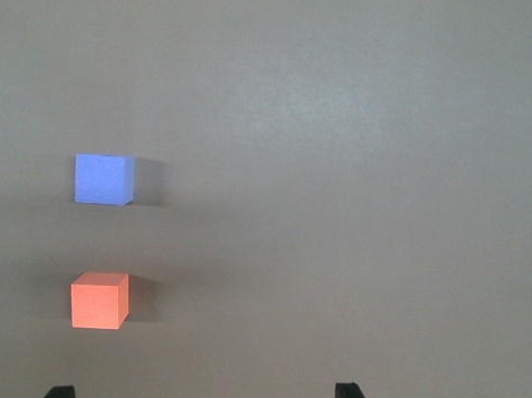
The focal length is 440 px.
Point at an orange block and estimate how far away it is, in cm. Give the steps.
Location: (99, 302)
Edges: (100, 272), (100, 329)
Apparent size = 329 - 272 = 57 px
Real size: about 7.8 cm
Distance = focal length * real size / apparent size = 440 * 7.8 / 57 = 60.2 cm
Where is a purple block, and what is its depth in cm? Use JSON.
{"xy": [104, 179], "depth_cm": 54.4}
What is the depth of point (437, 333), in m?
0.644
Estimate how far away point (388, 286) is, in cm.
63.1
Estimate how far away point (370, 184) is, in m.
0.602
